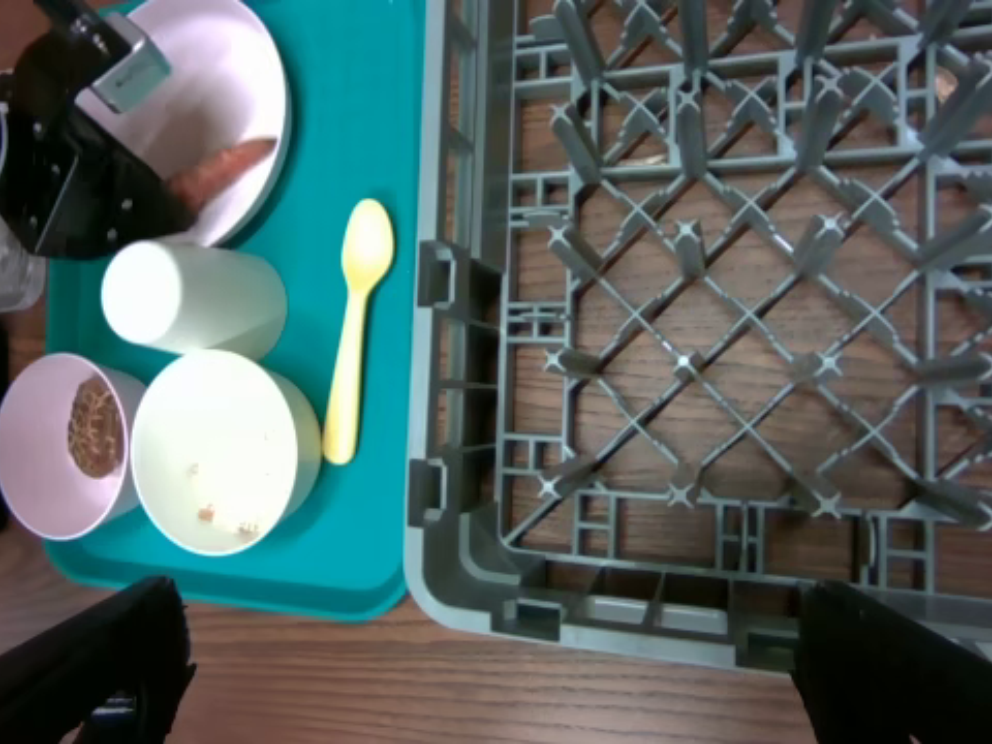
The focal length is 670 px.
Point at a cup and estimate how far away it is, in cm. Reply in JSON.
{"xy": [191, 296], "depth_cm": 36.8}
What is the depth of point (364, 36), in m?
0.425
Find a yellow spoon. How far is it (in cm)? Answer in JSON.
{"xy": [368, 236], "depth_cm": 40.3}
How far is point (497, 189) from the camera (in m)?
0.355
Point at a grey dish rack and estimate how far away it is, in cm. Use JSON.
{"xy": [635, 114], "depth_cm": 34.6}
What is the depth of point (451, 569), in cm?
31.2
